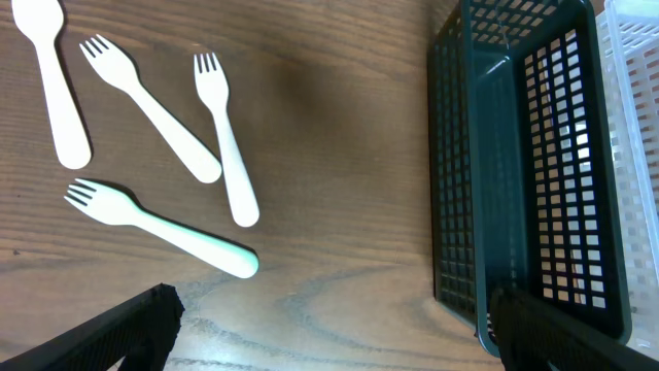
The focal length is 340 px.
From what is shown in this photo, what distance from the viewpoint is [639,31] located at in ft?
1.127

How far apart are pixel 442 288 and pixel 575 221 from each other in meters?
0.127

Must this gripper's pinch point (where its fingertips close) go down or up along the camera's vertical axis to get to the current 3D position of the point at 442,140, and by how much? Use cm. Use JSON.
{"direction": "up", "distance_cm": 7.4}

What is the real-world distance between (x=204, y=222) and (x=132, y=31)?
0.581ft

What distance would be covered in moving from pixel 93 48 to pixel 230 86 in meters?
0.112

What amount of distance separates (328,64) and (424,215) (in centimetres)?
17.1

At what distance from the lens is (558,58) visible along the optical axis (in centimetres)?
30.9

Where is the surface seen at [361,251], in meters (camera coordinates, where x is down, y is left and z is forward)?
(0.058, -0.026, 0.298)

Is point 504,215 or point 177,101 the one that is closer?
point 177,101

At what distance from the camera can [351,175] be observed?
30.7 cm

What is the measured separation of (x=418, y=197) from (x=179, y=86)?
0.776ft

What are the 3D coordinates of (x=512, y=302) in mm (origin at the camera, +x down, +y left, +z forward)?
(29, -46, 84)

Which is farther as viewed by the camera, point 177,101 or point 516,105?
point 516,105

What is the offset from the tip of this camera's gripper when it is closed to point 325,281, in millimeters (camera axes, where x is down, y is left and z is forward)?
(48, 5, 192)

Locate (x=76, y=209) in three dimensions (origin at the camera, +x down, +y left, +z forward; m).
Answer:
(0.018, 0.198, 0.256)

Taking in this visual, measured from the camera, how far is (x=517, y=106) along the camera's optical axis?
0.347m

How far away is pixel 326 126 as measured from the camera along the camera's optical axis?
12.20 inches

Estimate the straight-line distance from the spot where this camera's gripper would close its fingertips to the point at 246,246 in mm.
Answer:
197

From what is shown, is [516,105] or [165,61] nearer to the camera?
[165,61]

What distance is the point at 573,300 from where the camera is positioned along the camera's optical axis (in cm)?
27.6

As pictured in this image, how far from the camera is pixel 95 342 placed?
65mm

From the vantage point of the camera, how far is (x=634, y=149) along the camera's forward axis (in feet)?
0.989

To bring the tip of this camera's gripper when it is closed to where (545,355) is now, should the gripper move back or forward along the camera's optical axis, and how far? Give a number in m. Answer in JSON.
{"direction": "back", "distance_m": 0.026}

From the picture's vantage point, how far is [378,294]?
295 mm

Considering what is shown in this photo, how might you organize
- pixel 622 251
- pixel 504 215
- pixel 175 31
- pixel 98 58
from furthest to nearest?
pixel 504 215
pixel 175 31
pixel 98 58
pixel 622 251

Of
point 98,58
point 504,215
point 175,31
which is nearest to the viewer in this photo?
point 98,58

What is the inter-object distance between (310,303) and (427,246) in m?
0.119
